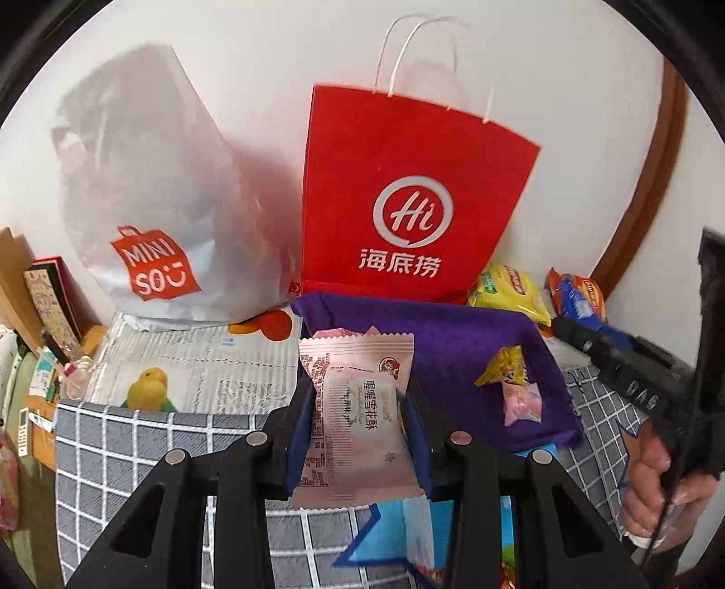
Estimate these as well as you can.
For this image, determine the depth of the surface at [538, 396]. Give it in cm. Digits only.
29.1
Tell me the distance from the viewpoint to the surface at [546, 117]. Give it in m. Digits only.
0.274
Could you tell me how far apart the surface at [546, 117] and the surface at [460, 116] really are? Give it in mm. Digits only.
254
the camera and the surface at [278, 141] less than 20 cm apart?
no
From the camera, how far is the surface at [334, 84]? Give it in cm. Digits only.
25.1
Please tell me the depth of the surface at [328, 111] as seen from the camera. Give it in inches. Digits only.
7.4
